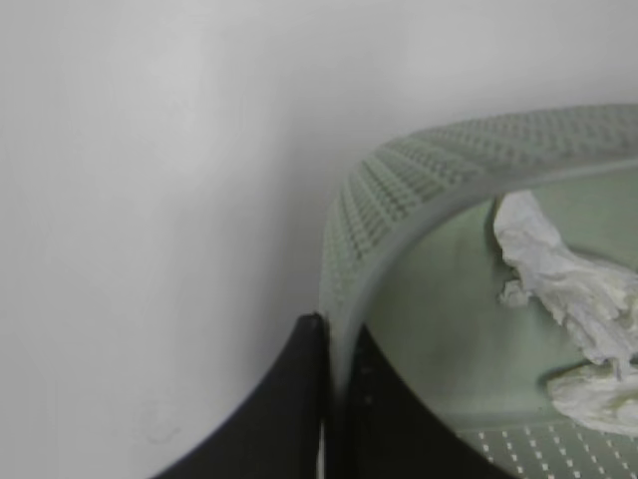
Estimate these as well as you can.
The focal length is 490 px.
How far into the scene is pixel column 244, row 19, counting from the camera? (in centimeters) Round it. 21 cm
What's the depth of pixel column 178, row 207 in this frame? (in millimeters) 232 mm
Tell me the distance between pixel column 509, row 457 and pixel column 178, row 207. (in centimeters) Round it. 18 cm
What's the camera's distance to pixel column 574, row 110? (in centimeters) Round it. 21 cm
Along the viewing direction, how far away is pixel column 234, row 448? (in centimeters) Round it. 7 cm
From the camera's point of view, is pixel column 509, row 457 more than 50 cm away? no
